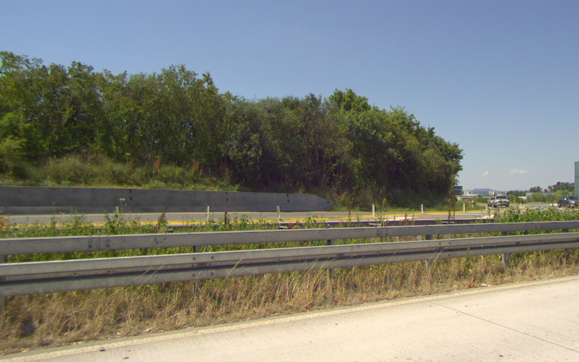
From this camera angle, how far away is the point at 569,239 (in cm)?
838

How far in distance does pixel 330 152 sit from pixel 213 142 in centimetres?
1055

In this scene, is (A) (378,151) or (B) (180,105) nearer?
(B) (180,105)

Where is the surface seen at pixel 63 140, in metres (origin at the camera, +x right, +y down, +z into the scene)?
(-10.87, -1.88, 21.48)

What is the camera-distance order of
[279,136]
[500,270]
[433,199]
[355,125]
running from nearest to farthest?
[500,270]
[279,136]
[355,125]
[433,199]

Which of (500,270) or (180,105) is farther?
(180,105)

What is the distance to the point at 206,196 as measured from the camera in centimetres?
2296

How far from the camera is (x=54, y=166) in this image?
20.0 meters

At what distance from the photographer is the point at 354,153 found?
35.7 meters

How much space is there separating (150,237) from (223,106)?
22.7 metres

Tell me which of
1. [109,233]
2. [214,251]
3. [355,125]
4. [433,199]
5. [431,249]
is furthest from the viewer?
[433,199]

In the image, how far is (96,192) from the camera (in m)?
19.7

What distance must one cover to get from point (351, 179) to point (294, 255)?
2876cm

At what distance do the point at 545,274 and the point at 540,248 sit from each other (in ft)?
7.68

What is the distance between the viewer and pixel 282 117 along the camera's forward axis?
28327 millimetres

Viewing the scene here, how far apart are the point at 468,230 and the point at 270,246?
4.01 metres

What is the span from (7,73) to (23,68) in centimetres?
216

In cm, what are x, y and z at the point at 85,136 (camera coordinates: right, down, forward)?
(-1057, -224, 2298)

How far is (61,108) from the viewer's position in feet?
75.2

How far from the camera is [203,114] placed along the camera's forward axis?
2538 centimetres

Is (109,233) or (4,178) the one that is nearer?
(109,233)

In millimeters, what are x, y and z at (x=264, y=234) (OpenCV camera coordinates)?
(-327, 705, 5788)

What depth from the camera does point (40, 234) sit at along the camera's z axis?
18.0 ft
